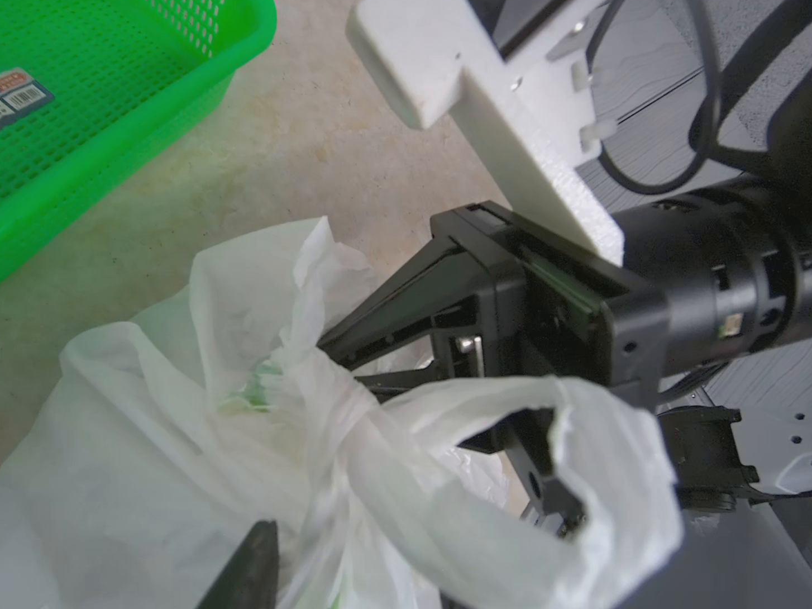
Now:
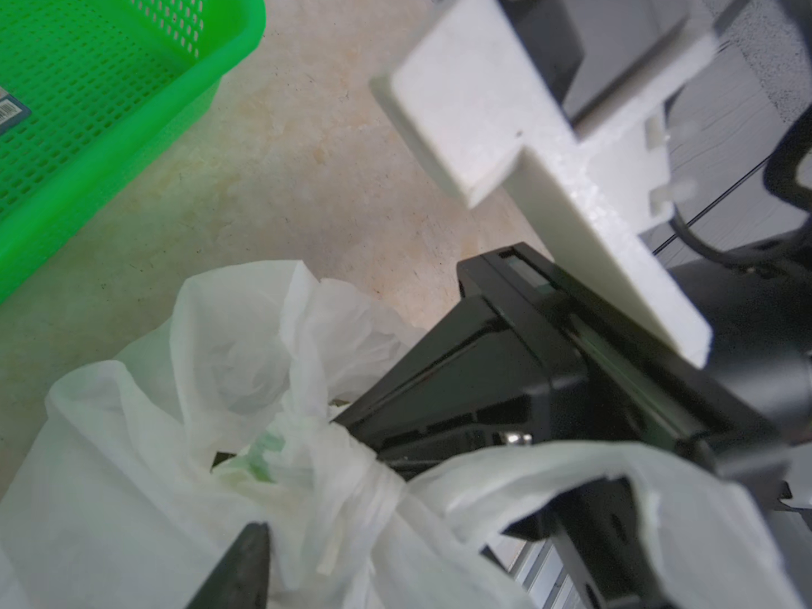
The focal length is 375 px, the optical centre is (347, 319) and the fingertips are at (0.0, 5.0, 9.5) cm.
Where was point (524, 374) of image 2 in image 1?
[474, 280]
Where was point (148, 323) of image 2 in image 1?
[154, 296]
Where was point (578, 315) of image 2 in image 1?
[527, 246]
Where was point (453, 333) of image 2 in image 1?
[421, 262]
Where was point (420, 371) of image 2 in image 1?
[391, 292]
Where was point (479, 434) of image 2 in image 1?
[438, 341]
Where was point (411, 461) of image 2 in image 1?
[385, 387]
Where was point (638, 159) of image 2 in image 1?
[567, 98]
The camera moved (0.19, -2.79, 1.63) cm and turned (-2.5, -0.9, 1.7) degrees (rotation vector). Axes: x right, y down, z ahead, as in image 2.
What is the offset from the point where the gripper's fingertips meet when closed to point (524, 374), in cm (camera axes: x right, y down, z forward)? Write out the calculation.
In image 1: (474, 280)
Lens distortion: small
With the camera's turn undone = (474, 280) rotated by (2.5, 0.9, -1.7) degrees = (480, 259)
Shift in y = 259 - 374 = -115 px
Pixels from centre = 259 - 319 = -60 px
Depth = (focal length * move down - pixels from centre * move ahead) / shift = (375 * (-2.79) - (-60) * 1.63) / (-115) = (-1046.25 - (-97.8)) / (-115) = -948.45 / (-115) = 8.2 cm
Right of the camera = (x - centre x) * depth / focal length = (524 - 347) * 8.2 / 375 = 3.9 cm
Down from the camera = (y - centre y) * depth / focal length = (374 - 319) * 8.2 / 375 = 1.2 cm
Offset = (right, down, depth) - fingertips = (3.9, 1.2, 8.2) - (0.0, 5.0, 9.5) = (3.9, -3.8, -1.3) cm
If I closed now, would that point be between the fingertips? no
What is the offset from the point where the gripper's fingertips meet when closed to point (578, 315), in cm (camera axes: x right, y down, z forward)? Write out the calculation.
In image 1: (527, 246)
Lens distortion: small
With the camera's turn undone = (527, 246) rotated by (2.5, 0.9, -1.7) degrees = (534, 223)
Shift in y = 223 - 315 = -92 px
Pixels from centre = 223 - 319 = -96 px
Depth = (focal length * move down - pixels from centre * move ahead) / shift = (375 * (-2.79) - (-96) * 1.63) / (-92) = (-1046.25 - (-156.48)) / (-92) = -889.77 / (-92) = 9.7 cm
Right of the camera = (x - centre x) * depth / focal length = (578 - 347) * 9.7 / 375 = 6.0 cm
Down from the camera = (y - centre y) * depth / focal length = (315 - 319) * 9.7 / 375 = -0.1 cm
Offset = (right, down, depth) - fingertips = (6.0, -0.1, 9.7) - (0.0, 5.0, 9.5) = (6.0, -5.1, 0.2) cm
If I closed now, would that point be between the fingertips? no
